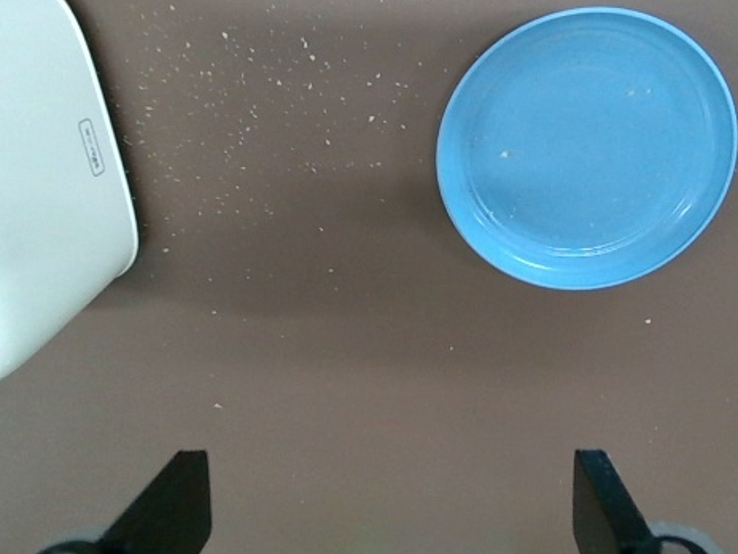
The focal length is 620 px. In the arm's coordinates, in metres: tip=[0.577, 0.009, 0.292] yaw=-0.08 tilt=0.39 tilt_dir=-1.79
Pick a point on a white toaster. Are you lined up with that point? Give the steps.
White toaster: pixel (7, 158)
Going straight down, the gripper lands at: (439, 132)
Error right in the picture ≈ -0.228 m
Error up in the picture ≈ 0.019 m (measured in the arm's xy plane; from this camera angle, the point appears below the landing spot)
Picture right, in the arm's axes = (cos(yaw), sin(yaw)) = (cos(-0.08), sin(-0.08)) = (0.997, -0.080)
Picture up, in the arm's axes = (-sin(yaw), cos(yaw)) = (0.080, 0.997)
Move = error right · picture right + error up · picture up = -0.228 · (0.997, -0.080) + 0.019 · (0.080, 0.997) = (-0.226, 0.037) m
Goal = tip + move = (0.577, 0.009) + (-0.226, 0.037) = (0.351, 0.046) m
Distance to move = √((-0.226)² + 0.037²) = 0.229 m
Lined up (within 0.02 m)? 0.229 ≥ 0.02, so no
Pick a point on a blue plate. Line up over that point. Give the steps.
Blue plate: pixel (589, 148)
Going straight down, the gripper lands at: (439, 132)
Error right in the picture ≈ 0.103 m
Error up in the picture ≈ -0.018 m
Picture right, in the arm's axes = (cos(yaw), sin(yaw)) = (cos(-0.08), sin(-0.08)) = (0.997, -0.080)
Picture up, in the arm's axes = (-sin(yaw), cos(yaw)) = (0.080, 0.997)
Move = error right · picture right + error up · picture up = 0.103 · (0.997, -0.080) + (-0.018) · (0.080, 0.997) = (0.101, -0.026) m
Goal = tip + move = (0.577, 0.009) + (0.101, -0.026) = (0.678, -0.017) m
Distance to move = √(0.101² + (-0.026)²) = 0.104 m
Lined up to begin with (within 0.02 m)? 0.104 ≥ 0.02, so no
